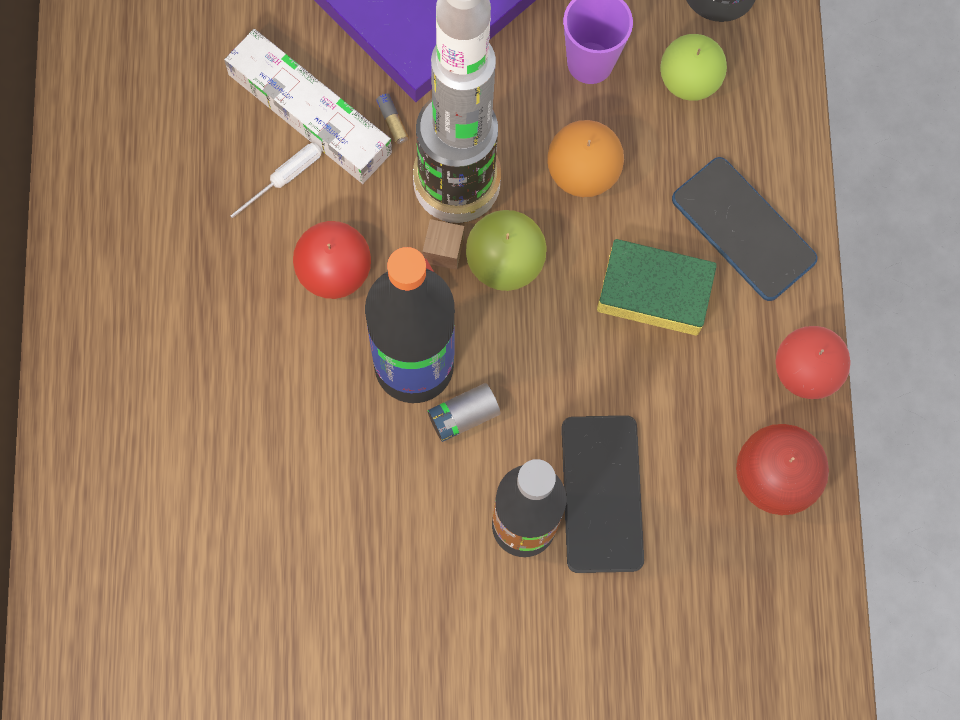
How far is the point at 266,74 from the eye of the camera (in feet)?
5.332

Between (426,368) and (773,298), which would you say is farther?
(773,298)

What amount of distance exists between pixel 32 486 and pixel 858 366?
115.5 cm

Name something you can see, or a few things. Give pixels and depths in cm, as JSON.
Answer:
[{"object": "can", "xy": [462, 105], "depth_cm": 139.8}, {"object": "screwdriver", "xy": [289, 170], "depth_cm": 162.4}]

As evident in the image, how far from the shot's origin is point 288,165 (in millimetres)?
1624

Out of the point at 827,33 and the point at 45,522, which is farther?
the point at 827,33

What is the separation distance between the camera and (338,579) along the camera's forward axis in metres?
1.537

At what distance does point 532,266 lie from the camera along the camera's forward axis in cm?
156.2

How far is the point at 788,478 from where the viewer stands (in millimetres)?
1493

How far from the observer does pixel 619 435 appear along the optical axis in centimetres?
156.9

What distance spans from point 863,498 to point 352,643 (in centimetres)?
91.6

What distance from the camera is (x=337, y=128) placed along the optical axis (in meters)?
1.612

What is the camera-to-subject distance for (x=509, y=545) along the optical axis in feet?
4.933

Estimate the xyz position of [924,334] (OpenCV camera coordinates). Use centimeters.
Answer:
(59.9, -3.4, 225.2)

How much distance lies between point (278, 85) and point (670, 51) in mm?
383

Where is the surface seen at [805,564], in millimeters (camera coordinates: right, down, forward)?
(302, 190, 1549)

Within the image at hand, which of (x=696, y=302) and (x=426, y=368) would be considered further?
(x=696, y=302)

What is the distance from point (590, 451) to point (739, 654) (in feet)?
0.755
